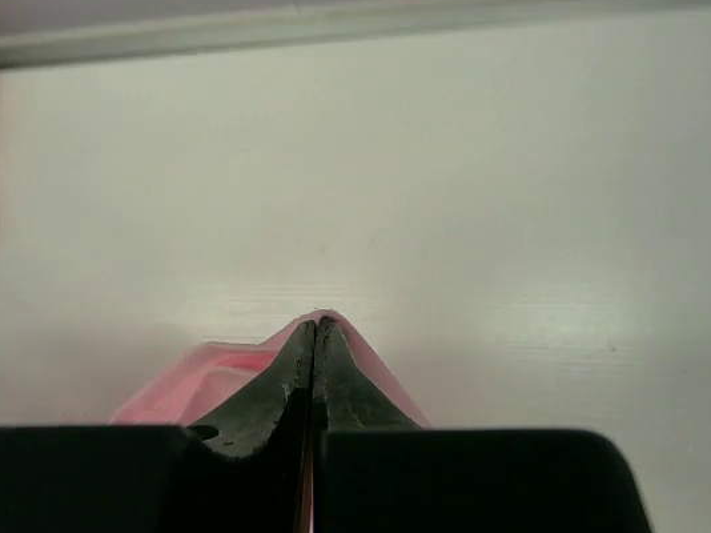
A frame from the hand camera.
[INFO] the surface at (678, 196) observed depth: 39.0 cm.
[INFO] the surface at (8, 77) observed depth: 53.7 cm.
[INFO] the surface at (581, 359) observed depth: 39.1 cm.
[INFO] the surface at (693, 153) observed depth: 39.2 cm.
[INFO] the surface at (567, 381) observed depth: 39.1 cm.
